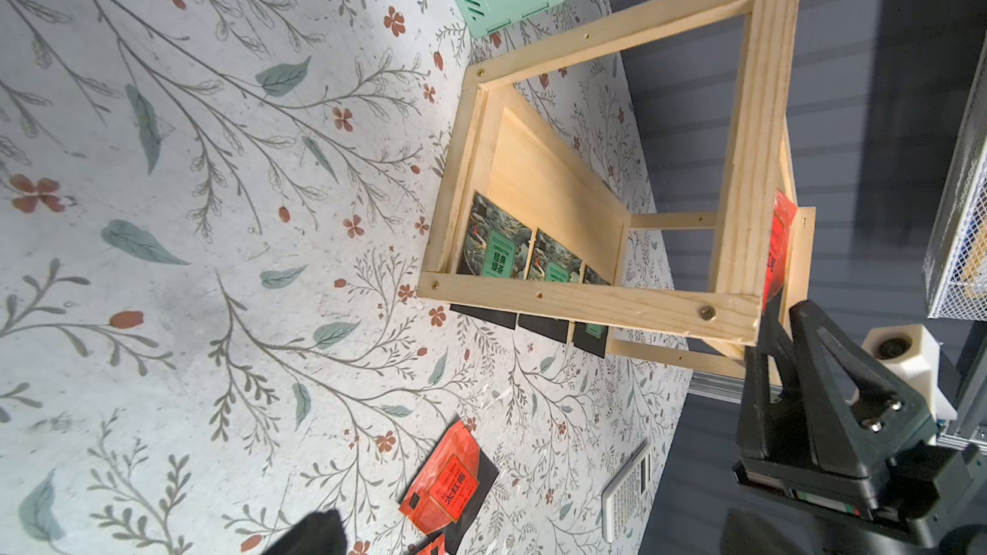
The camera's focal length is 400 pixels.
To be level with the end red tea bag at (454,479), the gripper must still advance 18.5 centimetres.
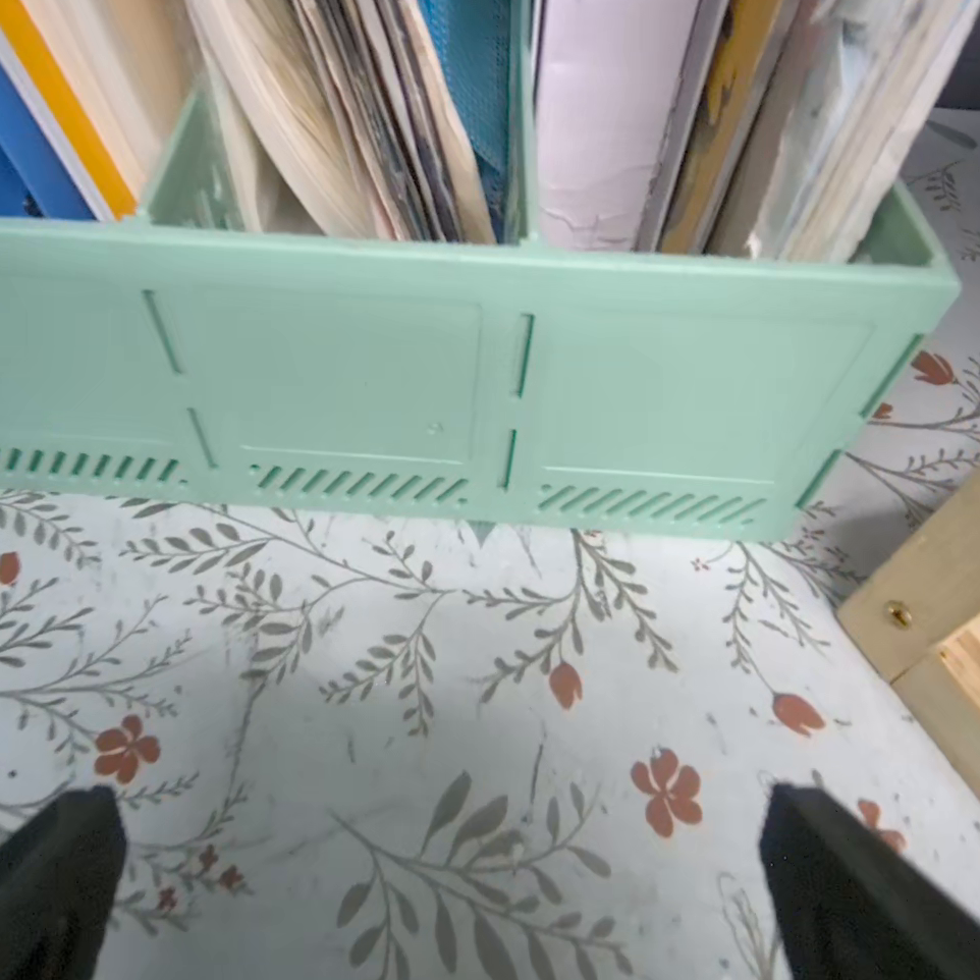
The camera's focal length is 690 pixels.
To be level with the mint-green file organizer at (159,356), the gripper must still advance 8.8 centimetres.
